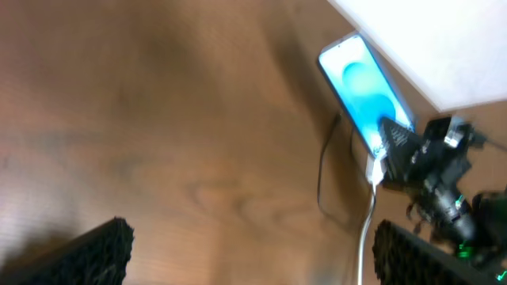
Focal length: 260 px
> Identify whether the phone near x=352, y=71 is left or right of the gripper in the image.
right
> Is the gripper going to be short of the phone even after moving 40 cm in the direction it points? Yes or no?
no
> Measure how far the phone sits above or below the gripper's centerline in the wrist view.
up 0.9 cm
